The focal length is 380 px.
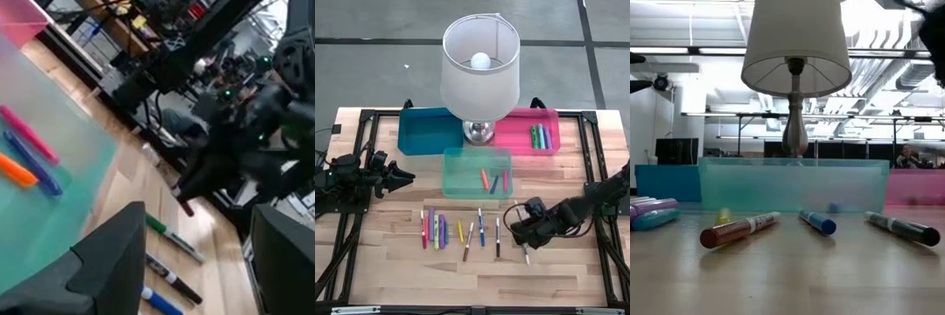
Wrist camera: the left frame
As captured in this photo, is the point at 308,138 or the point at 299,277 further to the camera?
the point at 308,138

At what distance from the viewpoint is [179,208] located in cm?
64.9

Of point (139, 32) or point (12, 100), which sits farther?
point (139, 32)

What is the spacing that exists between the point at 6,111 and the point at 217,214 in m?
0.50

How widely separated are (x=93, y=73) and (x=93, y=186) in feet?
1.42

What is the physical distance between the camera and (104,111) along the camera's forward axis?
70.5cm

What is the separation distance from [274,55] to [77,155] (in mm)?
295

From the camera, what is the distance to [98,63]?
2.726ft

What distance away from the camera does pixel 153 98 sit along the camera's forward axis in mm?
821

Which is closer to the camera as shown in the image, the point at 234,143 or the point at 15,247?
the point at 15,247

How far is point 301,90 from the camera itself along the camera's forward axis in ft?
1.55

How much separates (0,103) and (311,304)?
16.99 inches

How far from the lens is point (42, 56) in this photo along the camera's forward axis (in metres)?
0.66

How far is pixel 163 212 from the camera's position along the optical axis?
58.2cm

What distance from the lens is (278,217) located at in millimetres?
95

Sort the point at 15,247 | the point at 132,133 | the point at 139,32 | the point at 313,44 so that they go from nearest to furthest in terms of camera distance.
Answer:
the point at 15,247, the point at 313,44, the point at 132,133, the point at 139,32

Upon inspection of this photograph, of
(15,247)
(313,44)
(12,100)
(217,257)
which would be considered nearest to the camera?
(15,247)

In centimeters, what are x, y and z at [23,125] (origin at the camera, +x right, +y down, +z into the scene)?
(-15.1, -3.6, 43.3)

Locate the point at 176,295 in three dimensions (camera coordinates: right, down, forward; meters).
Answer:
(0.023, 0.162, 0.442)

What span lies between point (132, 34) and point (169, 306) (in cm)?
162.0

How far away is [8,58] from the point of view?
0.42 m

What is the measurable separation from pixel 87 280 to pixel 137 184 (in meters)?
0.52

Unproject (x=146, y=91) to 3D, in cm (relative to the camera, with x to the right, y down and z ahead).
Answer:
(-2.1, -12.8, 73.7)
